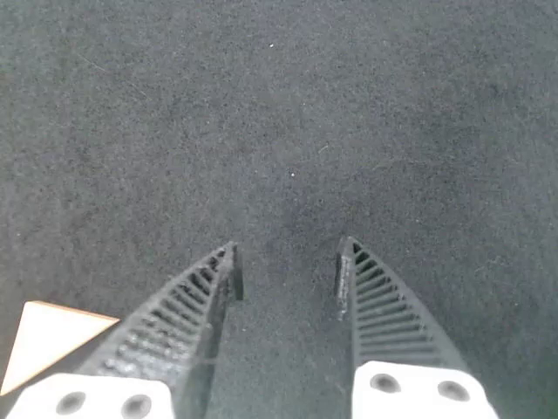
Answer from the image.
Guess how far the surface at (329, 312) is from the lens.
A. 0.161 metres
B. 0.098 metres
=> A
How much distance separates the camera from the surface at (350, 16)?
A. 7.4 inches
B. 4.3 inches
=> A
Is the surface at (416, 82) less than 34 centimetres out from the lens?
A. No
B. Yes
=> B
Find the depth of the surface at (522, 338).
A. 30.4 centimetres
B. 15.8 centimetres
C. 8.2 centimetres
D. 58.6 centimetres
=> B
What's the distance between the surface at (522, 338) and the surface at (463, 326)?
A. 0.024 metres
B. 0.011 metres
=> A
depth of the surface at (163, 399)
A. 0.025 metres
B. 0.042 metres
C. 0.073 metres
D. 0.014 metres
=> C
